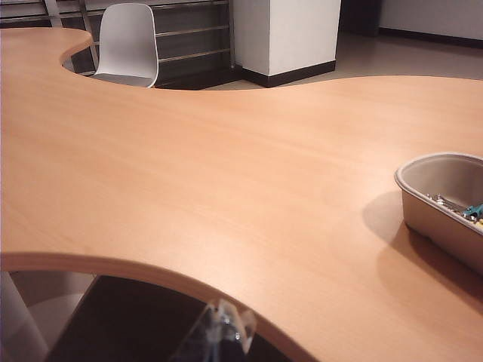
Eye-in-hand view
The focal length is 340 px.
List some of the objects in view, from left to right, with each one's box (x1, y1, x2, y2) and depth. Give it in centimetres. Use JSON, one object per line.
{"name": "white chair", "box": [91, 3, 158, 87], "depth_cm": 181.8}
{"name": "beige plastic tray", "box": [395, 152, 483, 275], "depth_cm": 35.8}

